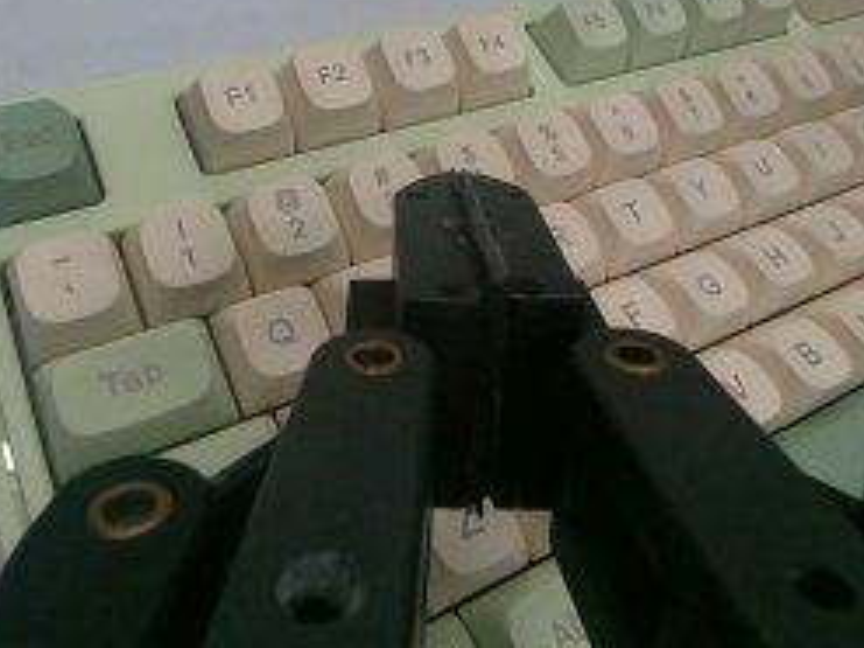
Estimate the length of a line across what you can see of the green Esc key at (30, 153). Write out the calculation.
Real size ≈ 2.0 cm
Opposite edges: (18, 103), (46, 215)
Size in the image = √((46 - 18)² + (215 - 103)²) = 115 px
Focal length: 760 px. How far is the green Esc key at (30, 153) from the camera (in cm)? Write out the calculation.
Depth = focal length × real size / size in the image = 760 × 2.0 / 115 = 13.2 cm
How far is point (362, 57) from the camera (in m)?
0.15
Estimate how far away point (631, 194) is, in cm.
15.3
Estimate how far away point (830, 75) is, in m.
0.19
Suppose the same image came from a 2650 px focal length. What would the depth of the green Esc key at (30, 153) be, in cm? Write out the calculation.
Depth = focal length × real size / size in the image = 2650 × 2.0 / 115 = 46.1 cm
